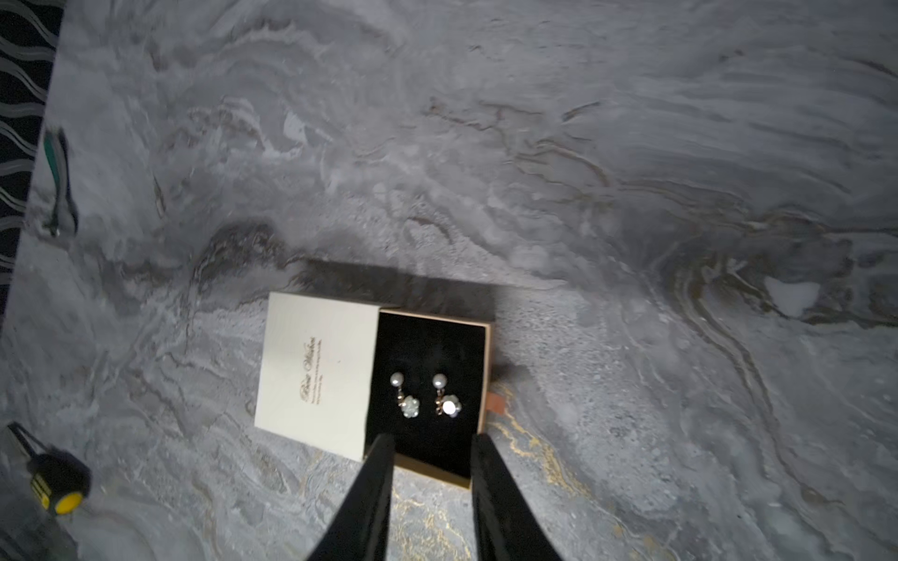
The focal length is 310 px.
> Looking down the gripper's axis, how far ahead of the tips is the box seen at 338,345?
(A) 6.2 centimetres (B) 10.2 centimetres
B
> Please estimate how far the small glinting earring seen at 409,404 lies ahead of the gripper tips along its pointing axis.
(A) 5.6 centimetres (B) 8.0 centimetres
B
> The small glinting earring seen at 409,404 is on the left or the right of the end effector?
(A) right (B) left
B
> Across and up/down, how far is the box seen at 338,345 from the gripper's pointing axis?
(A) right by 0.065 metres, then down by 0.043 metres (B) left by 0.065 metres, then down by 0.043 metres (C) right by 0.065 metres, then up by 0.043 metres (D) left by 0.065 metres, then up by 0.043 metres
B
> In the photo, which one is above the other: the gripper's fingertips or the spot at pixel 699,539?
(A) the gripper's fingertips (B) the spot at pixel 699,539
A
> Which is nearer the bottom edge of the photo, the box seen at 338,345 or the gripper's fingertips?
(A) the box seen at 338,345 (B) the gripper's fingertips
B
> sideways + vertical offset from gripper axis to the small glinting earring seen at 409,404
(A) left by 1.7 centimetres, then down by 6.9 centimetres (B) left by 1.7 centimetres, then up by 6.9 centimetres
A
